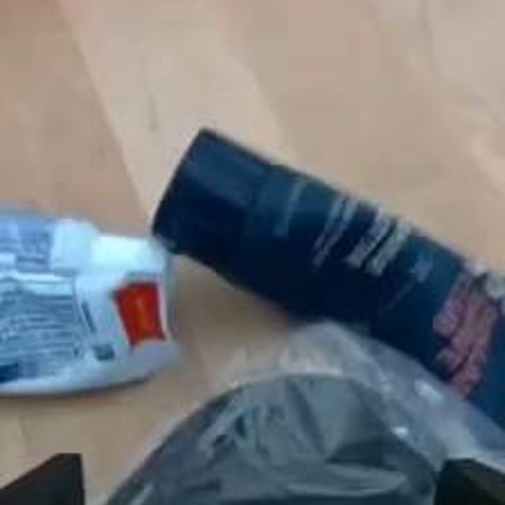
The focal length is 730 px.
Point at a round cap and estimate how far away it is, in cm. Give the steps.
Pixel: (217, 181)
Opposite edges: (183, 253), (238, 144)
Apparent size = √((238 - 183)² + (253 - 144)²) = 122 px
True size ≈ 2.8 cm
Depth = focal length × true size / apparent size = 730 × 2.8 / 122 = 16.8 cm
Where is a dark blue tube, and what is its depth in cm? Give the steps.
Pixel: (294, 240)
Opposite edges: (342, 323), (399, 220)
Apparent size = √((399 - 342)² + (323 - 220)²) = 118 px
True size ≈ 2.6 cm
Depth = focal length × true size / apparent size = 730 × 2.6 / 118 = 16.1 cm
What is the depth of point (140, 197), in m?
0.203
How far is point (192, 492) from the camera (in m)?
0.152
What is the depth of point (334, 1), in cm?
23.2
